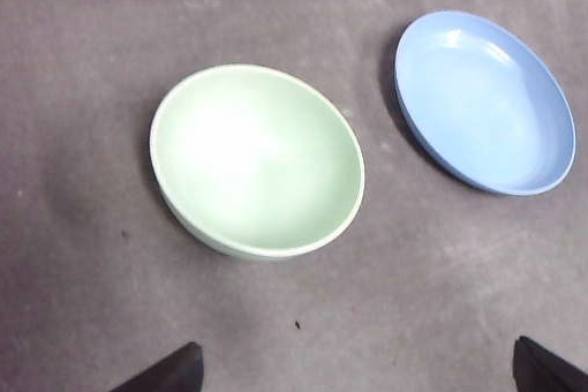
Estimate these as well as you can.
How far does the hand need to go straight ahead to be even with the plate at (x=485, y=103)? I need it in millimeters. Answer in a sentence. The along-axis distance from the fingertips to the plate at (x=485, y=103) works out to 428 mm.
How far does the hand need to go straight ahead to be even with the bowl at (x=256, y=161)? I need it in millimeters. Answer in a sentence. The along-axis distance from the fingertips to the bowl at (x=256, y=161) works out to 269 mm.
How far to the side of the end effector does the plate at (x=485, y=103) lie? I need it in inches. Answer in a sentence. The lateral shift required before the jaws line up with the plate at (x=485, y=103) is 4.9 in right.
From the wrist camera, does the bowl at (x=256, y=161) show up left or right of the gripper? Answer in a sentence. Measured against the claw, the bowl at (x=256, y=161) lies left.
